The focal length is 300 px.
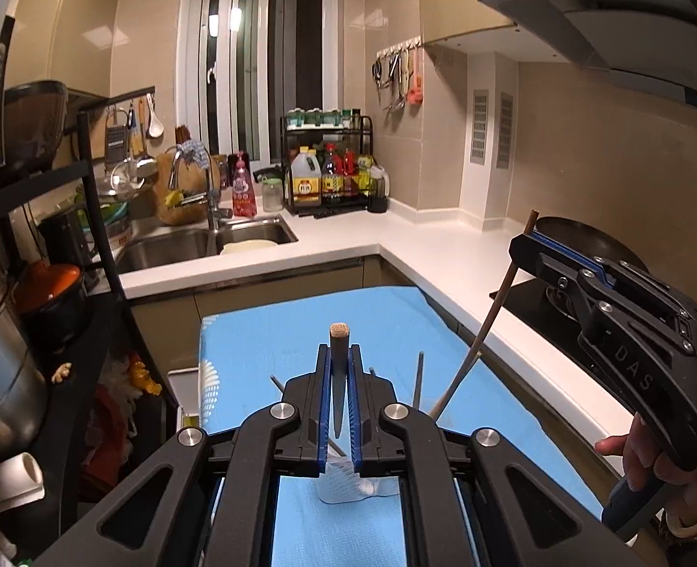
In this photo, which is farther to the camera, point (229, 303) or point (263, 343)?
point (229, 303)

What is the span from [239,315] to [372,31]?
133.5 centimetres

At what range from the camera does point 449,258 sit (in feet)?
2.79

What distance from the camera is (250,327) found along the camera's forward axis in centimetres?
63.0

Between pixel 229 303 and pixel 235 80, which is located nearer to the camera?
pixel 229 303

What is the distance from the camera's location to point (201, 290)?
77.7 cm

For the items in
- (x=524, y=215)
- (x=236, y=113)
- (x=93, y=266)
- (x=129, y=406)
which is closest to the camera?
(x=93, y=266)

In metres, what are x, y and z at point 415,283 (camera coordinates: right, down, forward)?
(0.179, 0.000, 0.784)

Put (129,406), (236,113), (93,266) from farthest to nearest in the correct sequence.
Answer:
1. (236,113)
2. (129,406)
3. (93,266)

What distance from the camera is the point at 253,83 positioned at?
1098 mm

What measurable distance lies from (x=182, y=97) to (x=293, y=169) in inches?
25.28

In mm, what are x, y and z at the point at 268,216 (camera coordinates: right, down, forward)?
(-341, -289, 1221)

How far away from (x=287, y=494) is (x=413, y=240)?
0.83m

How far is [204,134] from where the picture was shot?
3.705ft

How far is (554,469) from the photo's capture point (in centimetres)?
31.2

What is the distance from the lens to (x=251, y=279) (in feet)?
2.70

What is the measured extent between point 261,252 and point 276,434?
0.85m

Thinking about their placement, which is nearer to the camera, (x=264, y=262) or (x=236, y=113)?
(x=264, y=262)

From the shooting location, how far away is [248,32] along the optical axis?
0.95 m

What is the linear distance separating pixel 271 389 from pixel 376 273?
1.940 ft

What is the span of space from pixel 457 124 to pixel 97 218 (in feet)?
3.96

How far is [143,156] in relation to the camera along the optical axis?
94.5 cm

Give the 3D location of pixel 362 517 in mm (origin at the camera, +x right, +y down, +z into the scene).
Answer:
(20, 300, 294)
